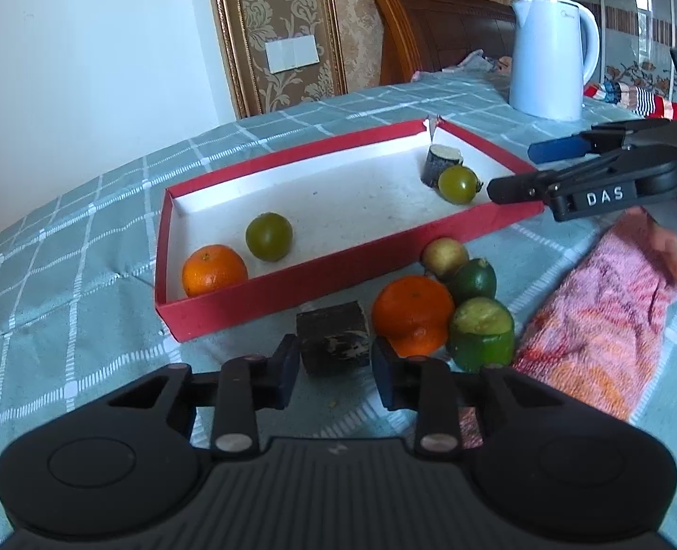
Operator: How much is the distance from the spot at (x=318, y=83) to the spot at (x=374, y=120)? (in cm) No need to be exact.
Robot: ~53 centimetres
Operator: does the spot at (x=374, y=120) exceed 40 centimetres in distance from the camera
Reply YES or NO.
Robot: YES
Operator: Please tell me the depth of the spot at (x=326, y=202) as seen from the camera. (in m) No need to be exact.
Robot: ~0.31 metres
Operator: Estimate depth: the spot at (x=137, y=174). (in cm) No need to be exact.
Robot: ~47 centimetres
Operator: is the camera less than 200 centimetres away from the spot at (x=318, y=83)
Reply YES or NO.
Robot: YES
